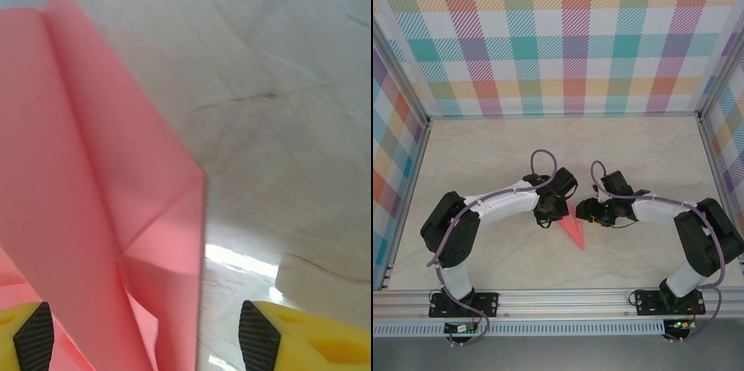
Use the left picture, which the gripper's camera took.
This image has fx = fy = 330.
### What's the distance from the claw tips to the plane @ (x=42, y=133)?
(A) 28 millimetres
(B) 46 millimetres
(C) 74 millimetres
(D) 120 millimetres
(C)

